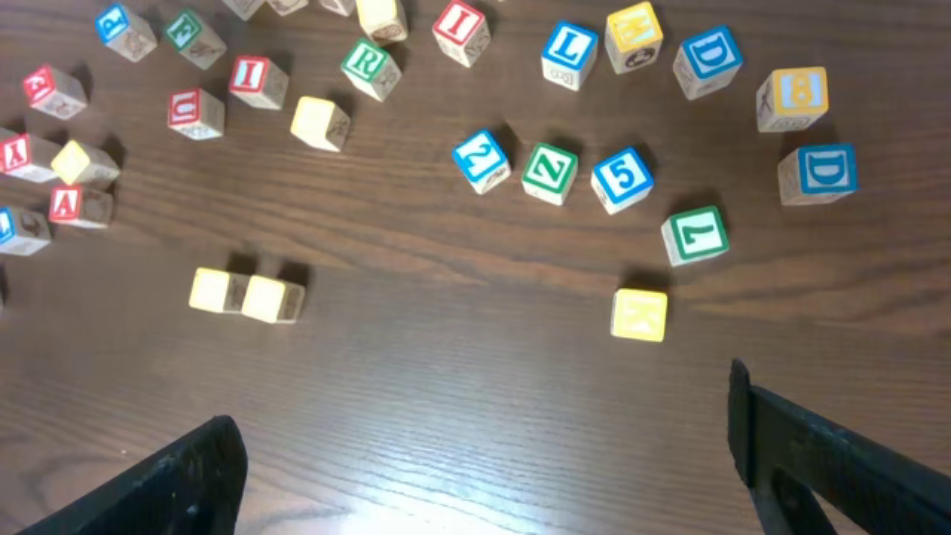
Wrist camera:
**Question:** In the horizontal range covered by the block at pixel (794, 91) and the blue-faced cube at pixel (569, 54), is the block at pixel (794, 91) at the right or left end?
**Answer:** right

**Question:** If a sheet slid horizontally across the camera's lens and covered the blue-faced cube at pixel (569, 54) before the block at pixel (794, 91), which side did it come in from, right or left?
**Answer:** left

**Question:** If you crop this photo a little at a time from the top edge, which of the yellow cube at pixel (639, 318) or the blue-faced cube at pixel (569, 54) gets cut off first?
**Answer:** the blue-faced cube

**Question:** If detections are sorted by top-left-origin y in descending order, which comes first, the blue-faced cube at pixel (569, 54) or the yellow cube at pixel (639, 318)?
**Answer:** the yellow cube

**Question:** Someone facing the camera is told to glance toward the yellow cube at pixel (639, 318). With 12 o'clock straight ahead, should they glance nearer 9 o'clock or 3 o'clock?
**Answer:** 9 o'clock

